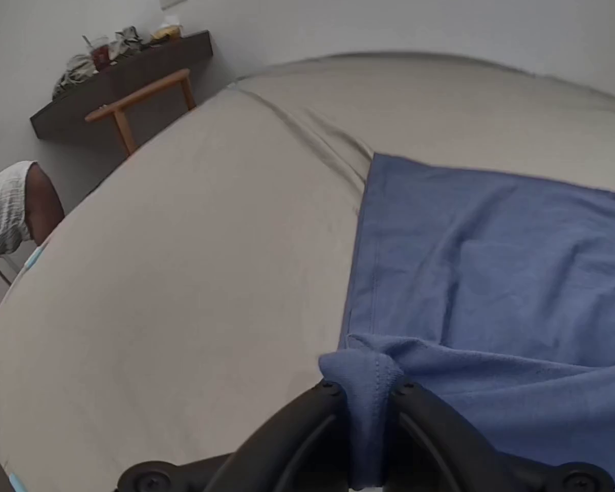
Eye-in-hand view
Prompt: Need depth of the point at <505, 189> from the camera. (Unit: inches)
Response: Depth: 12.0 inches.

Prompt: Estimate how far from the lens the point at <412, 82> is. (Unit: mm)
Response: 694 millimetres from the camera.

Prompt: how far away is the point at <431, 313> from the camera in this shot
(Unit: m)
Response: Close to 0.213 metres.

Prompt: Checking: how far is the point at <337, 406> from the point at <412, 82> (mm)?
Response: Roughly 843 millimetres.

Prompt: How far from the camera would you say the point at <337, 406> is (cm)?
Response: Its depth is about 8.3 centimetres.

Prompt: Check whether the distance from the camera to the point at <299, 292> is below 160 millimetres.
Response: no

